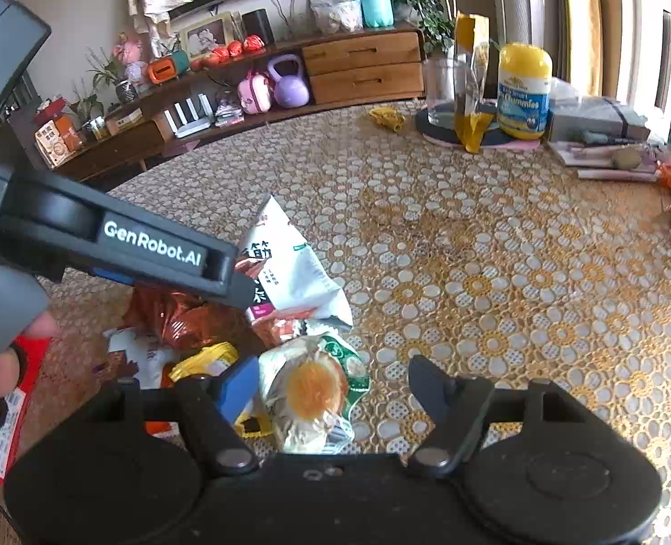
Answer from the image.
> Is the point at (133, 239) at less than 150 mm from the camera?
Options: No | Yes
Yes
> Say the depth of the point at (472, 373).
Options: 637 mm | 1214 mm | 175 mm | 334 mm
175 mm
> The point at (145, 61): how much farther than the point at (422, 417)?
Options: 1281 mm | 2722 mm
1281 mm
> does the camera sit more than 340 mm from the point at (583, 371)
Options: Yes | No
No
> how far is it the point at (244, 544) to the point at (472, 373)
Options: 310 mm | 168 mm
168 mm
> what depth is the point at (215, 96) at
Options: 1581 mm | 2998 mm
1581 mm
